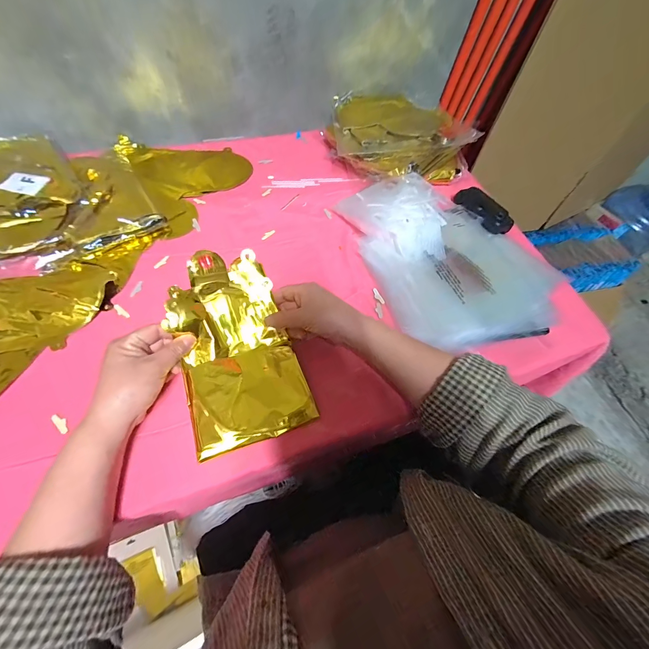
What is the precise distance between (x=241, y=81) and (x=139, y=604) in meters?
1.200

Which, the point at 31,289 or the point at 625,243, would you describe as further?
the point at 625,243

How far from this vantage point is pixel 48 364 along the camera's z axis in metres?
0.347

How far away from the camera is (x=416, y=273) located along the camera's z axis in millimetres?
421

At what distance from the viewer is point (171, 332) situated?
32.3 cm

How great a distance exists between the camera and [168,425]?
15.75 inches

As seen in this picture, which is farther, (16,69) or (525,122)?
(525,122)

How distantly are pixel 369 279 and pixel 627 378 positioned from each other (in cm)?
128.3

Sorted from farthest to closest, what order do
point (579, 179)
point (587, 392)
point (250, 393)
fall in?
point (587, 392), point (579, 179), point (250, 393)

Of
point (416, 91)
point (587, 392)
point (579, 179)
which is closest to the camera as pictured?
point (416, 91)

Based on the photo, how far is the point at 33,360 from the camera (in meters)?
0.345

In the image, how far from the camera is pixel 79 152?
1.671ft

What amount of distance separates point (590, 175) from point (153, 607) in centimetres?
166.4

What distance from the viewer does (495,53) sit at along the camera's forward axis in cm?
61.0

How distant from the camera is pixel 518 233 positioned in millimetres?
495

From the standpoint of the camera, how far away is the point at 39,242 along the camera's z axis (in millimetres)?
404

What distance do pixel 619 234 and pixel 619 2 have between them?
2.283 ft

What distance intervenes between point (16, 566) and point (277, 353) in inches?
9.94

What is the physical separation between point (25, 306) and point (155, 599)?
841 mm

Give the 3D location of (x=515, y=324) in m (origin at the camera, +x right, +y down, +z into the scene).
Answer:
(0.262, 0.000, 0.404)

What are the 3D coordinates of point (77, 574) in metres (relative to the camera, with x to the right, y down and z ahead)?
(-0.177, 0.179, 0.211)

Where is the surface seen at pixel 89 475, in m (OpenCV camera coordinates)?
(-0.195, 0.125, 0.244)
